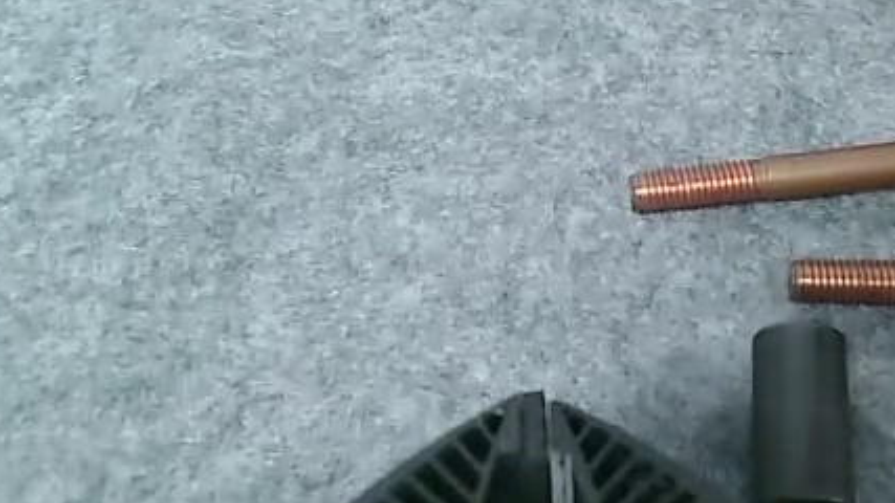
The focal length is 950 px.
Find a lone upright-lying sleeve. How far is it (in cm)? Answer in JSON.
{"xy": [801, 422], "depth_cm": 14.1}
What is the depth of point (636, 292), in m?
0.158
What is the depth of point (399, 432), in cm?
14.6
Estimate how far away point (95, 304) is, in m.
0.154
